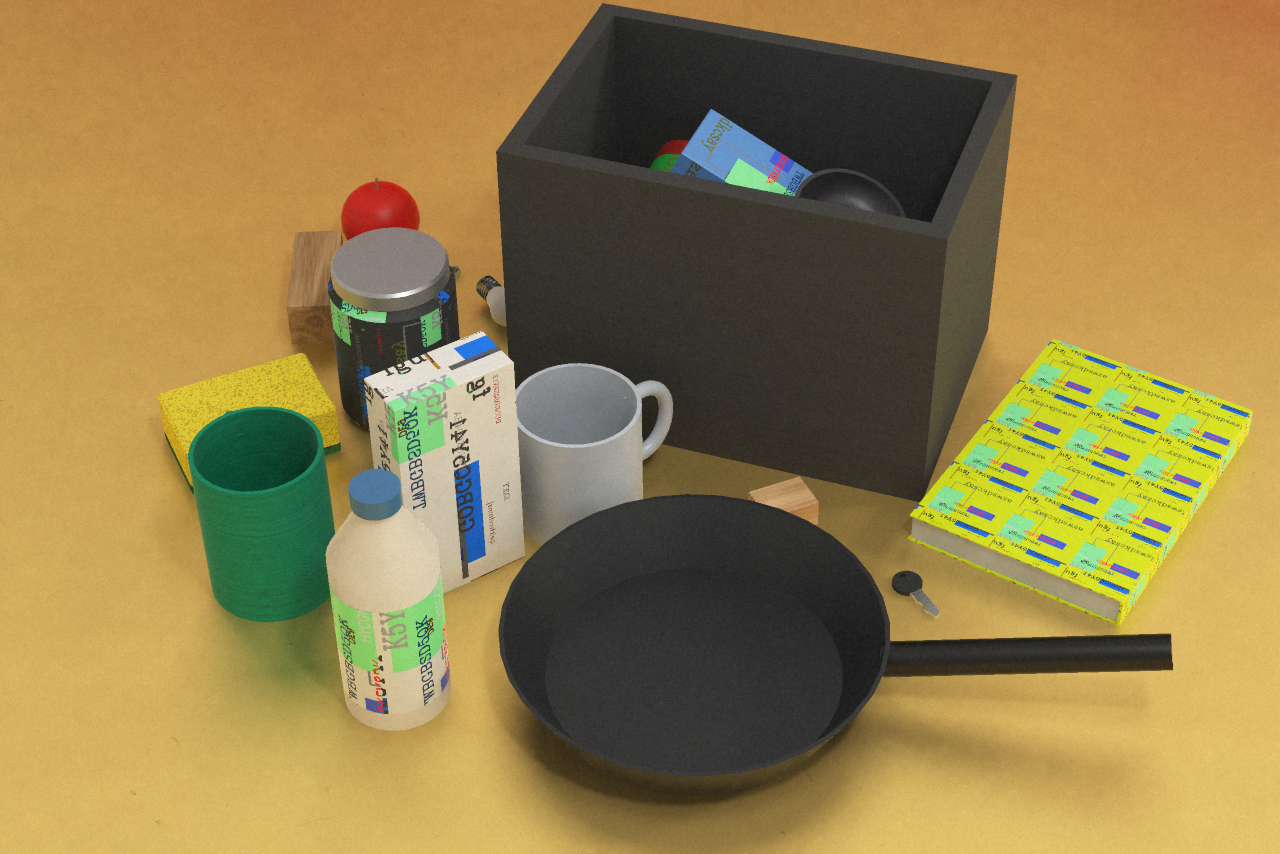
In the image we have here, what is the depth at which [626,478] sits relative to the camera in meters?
1.48

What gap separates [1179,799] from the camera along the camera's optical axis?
4.387 feet

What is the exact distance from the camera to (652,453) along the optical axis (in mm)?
1545

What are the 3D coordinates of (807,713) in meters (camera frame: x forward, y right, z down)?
(1.386, 0.103, 0.175)

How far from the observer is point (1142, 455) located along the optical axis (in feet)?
5.04

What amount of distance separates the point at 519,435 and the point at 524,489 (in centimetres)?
4.5

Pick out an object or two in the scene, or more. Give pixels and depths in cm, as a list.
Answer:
- book (1082,480): 151.9 cm

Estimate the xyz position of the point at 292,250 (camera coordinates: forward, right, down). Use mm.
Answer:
(1762, -271, -137)

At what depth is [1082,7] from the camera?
2032 mm

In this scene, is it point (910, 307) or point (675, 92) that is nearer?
point (910, 307)

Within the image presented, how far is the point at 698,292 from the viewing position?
148.6 cm

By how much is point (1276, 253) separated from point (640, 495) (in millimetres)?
574

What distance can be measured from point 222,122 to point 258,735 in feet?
2.27

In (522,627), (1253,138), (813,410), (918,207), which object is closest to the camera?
(522,627)

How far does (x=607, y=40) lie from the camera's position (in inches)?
62.88

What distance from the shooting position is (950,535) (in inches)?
58.53

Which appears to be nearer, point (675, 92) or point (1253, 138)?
point (675, 92)

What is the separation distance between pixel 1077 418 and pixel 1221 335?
0.17 metres
